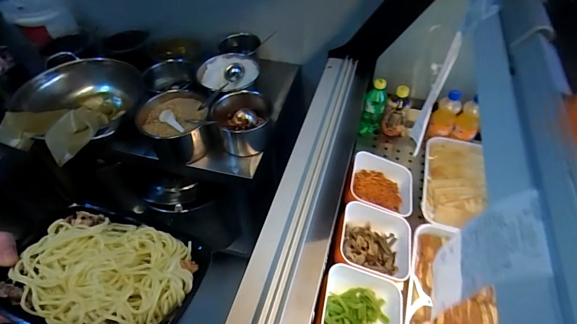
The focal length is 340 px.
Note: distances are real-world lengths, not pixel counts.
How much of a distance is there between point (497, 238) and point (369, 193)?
64.7 centimetres

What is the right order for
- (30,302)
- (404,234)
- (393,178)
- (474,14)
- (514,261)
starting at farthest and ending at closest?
1. (393,178)
2. (404,234)
3. (474,14)
4. (30,302)
5. (514,261)

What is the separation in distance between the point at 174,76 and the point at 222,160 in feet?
1.20

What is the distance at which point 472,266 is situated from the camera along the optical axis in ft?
0.77

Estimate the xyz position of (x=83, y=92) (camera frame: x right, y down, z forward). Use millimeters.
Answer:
(-634, -215, 1054)

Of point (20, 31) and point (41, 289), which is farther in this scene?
point (20, 31)

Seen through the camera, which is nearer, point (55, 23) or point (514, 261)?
point (514, 261)

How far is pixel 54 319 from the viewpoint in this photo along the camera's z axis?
33.2 centimetres

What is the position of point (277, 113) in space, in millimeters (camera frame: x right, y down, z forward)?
(-31, -143, 1009)

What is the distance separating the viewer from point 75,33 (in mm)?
1207

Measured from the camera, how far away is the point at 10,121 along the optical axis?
87.0cm

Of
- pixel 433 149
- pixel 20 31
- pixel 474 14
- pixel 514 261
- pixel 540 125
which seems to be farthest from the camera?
pixel 20 31

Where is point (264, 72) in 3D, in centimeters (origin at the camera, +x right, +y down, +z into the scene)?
(-8.1, -30.1, 115.6)

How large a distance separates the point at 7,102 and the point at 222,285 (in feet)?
3.05

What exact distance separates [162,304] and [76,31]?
1236 mm

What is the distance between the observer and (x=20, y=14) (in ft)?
3.73

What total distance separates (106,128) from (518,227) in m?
0.90

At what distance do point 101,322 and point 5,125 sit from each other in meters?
0.80

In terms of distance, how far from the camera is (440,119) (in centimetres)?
101.9

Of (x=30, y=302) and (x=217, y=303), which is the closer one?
(x=30, y=302)

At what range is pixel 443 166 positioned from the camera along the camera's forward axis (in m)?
0.96

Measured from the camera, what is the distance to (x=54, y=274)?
35.0cm

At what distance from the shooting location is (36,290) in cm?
34.5
